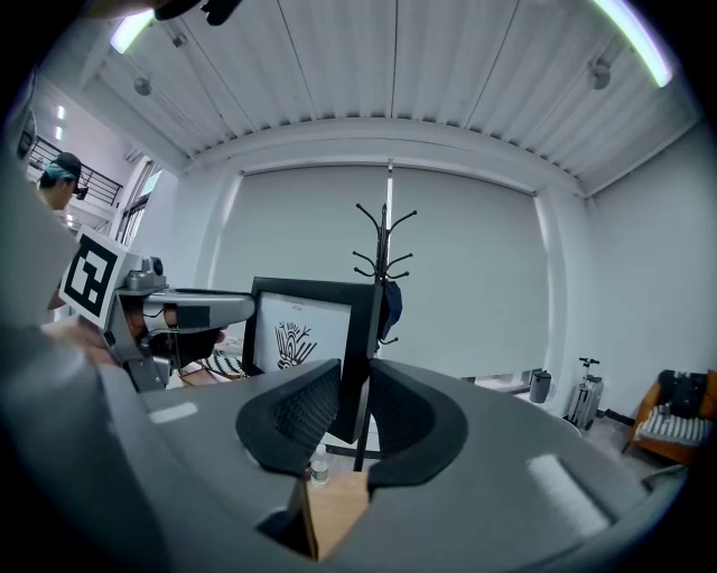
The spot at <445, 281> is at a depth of 4.2 feet.
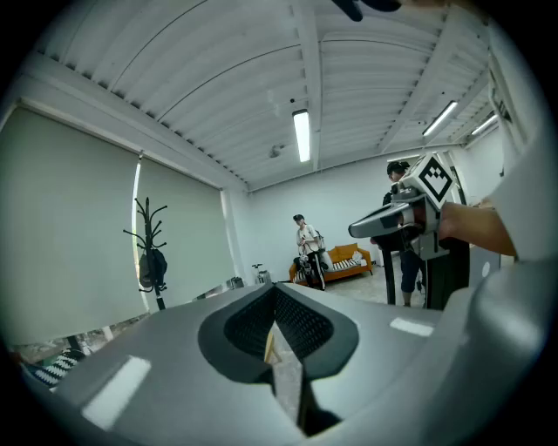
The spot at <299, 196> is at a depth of 11.3 feet.
